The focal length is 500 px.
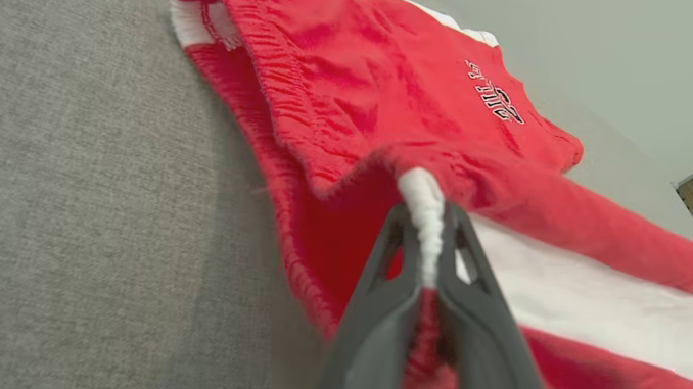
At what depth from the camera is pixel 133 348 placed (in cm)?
13.6

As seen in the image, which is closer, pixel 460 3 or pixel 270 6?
pixel 270 6

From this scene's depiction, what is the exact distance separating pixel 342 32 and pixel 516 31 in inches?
25.90

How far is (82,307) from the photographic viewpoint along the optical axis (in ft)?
0.441

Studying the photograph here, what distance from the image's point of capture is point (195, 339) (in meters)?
0.145

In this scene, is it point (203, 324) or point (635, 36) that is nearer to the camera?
point (203, 324)

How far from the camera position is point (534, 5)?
748mm

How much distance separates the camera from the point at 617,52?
812mm

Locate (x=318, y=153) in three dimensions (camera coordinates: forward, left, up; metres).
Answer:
(0.170, 0.009, 0.013)

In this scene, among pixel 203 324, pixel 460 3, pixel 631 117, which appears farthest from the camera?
pixel 631 117

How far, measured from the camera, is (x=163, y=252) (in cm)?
15.2

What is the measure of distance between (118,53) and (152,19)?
25mm

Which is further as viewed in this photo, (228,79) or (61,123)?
(228,79)

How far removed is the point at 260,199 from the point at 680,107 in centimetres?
101.4

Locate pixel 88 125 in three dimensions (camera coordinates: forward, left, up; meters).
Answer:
(0.160, 0.077, 0.021)

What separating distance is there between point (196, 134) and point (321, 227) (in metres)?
0.057

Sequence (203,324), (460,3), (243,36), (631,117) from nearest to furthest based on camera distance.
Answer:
(203,324) < (243,36) < (460,3) < (631,117)

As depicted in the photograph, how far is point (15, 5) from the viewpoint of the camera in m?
0.167

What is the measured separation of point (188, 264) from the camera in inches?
6.06

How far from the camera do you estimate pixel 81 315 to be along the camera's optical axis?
0.133m

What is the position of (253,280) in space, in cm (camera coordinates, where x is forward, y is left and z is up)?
(16.7, 2.9, -2.8)

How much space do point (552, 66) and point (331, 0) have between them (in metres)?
0.731

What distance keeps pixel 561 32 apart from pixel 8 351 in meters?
0.846
